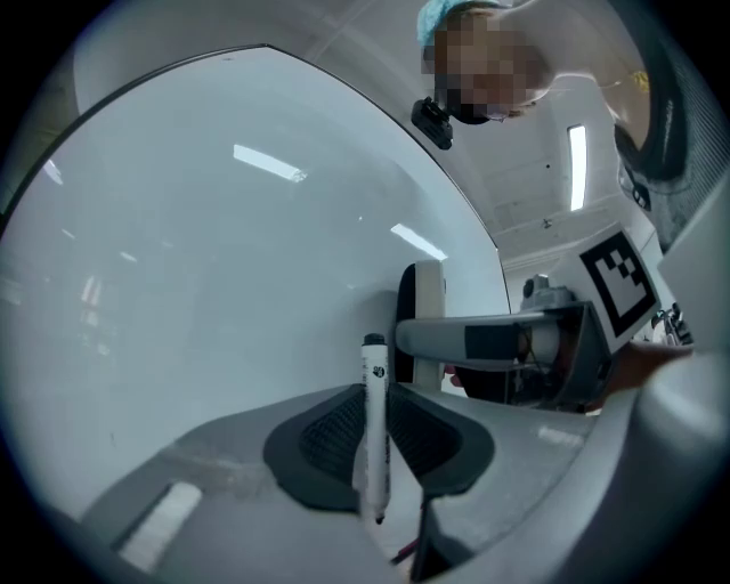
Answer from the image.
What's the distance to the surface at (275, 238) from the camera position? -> That's 112 millimetres.
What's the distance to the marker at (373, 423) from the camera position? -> That's 96 millimetres.
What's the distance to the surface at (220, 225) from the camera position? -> That's 88 millimetres.
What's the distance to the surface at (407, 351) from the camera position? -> That's 121 millimetres.
